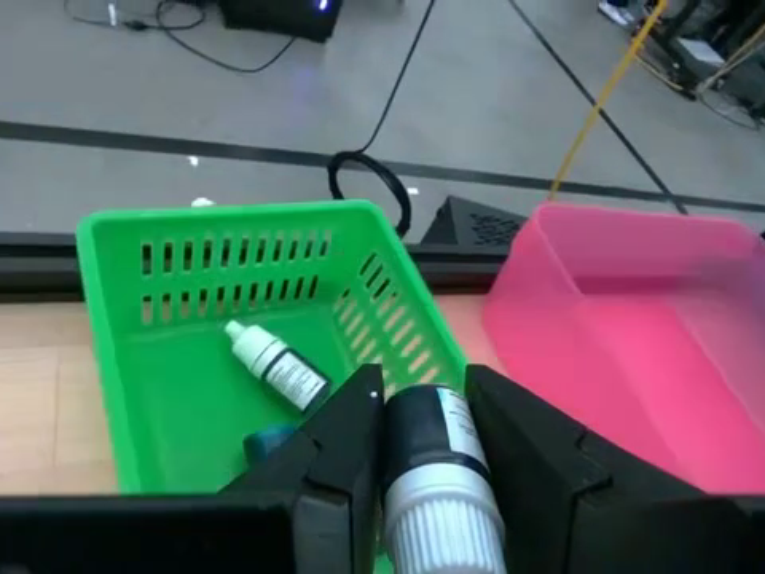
Tell me: the white ribbed cap at pixel [445, 523] or the green basket at pixel [246, 314], which is nearer the camera? Answer in a sentence. -> Between the white ribbed cap at pixel [445, 523] and the green basket at pixel [246, 314], the one closer to the camera is the white ribbed cap.
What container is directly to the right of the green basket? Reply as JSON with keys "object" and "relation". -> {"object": "pink bin", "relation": "right of the green basket"}
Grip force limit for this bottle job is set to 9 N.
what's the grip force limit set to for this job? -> 9 N
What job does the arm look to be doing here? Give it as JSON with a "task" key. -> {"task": "moving small bottles into or out of a basket"}
I'm curious how long the white bottle at pixel [278, 365] is. Give it in inches. Answer in a sentence. -> Lengthwise, the white bottle at pixel [278, 365] comes in at around 1.9 inches.
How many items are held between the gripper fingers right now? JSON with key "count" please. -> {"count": 1}
